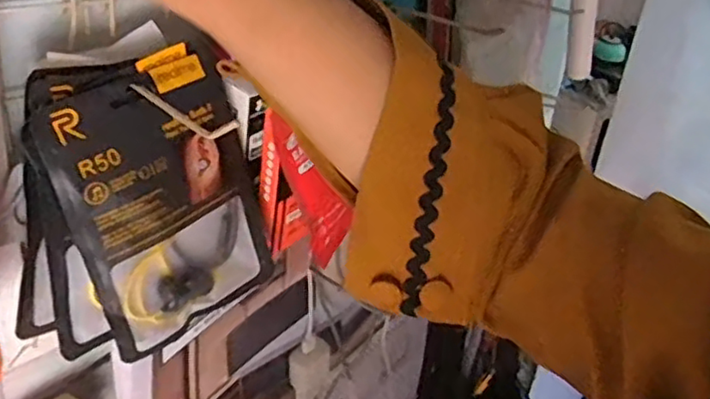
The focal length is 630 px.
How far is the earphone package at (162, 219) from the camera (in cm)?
34.7
